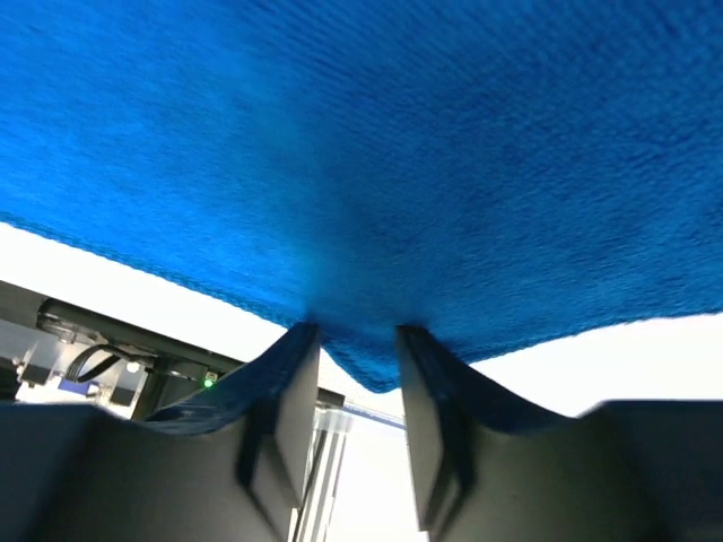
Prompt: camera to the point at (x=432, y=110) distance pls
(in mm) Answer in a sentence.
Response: Measured from the camera, the point at (x=432, y=110) is 68 mm away.

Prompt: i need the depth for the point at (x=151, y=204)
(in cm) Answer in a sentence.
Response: The estimated depth of the point at (x=151, y=204) from the camera is 10.2 cm.

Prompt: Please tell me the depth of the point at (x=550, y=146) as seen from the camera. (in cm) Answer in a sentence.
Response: The point at (x=550, y=146) has a depth from the camera of 7.1 cm.

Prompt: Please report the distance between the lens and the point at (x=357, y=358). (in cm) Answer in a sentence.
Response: The distance between the lens and the point at (x=357, y=358) is 15.0 cm.

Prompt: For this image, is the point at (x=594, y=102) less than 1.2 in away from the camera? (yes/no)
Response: no

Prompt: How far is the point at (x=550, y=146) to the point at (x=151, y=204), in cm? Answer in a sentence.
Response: The Euclidean distance from the point at (x=550, y=146) to the point at (x=151, y=204) measures 8.5 cm.

